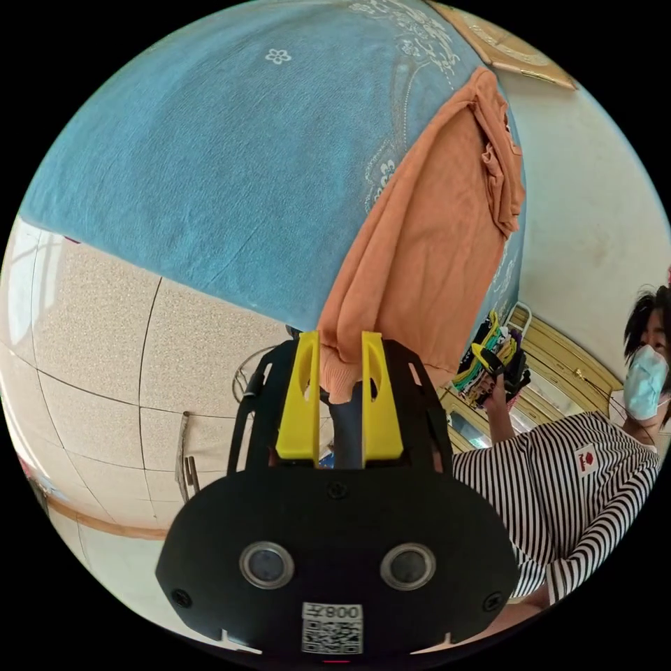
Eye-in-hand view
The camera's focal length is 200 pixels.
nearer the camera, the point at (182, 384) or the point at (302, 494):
the point at (302, 494)
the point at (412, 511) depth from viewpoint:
4.1 centimetres
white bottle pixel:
not in view
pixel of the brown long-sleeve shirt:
(433, 237)
